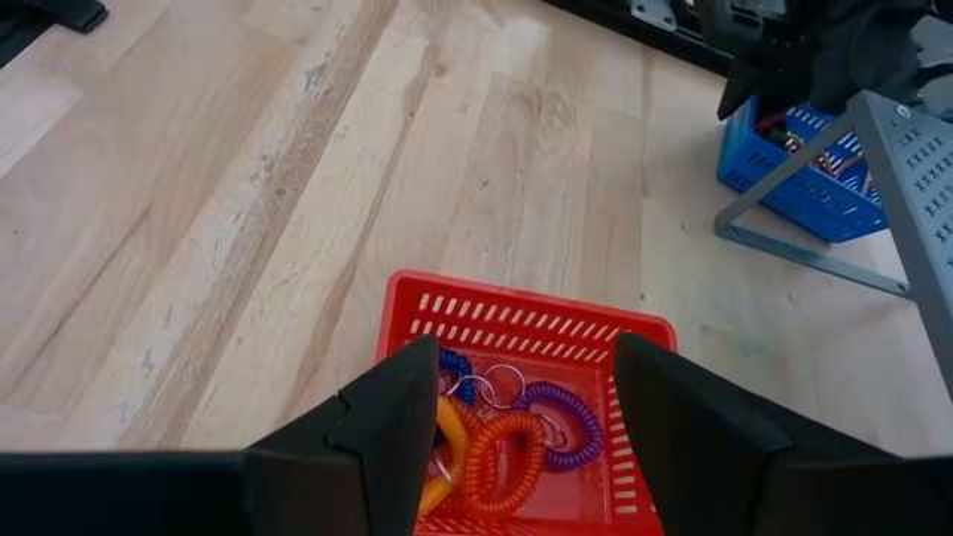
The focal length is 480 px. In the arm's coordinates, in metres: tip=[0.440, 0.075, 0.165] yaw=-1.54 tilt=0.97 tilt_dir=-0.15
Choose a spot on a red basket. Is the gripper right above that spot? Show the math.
Red basket: at (520, 322)
Spot straight below the gripper: (417, 480)
Error right in the picture ≈ 0.044 m
Error up in the picture ≈ 0.074 m
Picture right, in the arm's axes = (cos(yaw), sin(yaw)) = (cos(-1.54), sin(-1.54)) = (0.031, -1.000)
Picture up, in the arm's axes = (-sin(yaw), cos(yaw)) = (1.000, 0.031)
Move = error right × picture right + error up × picture up = 0.044 × (0.031, -1.000) + 0.074 × (1.000, 0.031) = (0.075, -0.042) m
Goal = tip + move = (0.440, 0.075) + (0.075, -0.042) = (0.515, 0.033) m
Distance to move = √(0.075² + (-0.042)²) = 0.086 m
Lined up (within 0.02 m)? 0.086 ≥ 0.02, so no
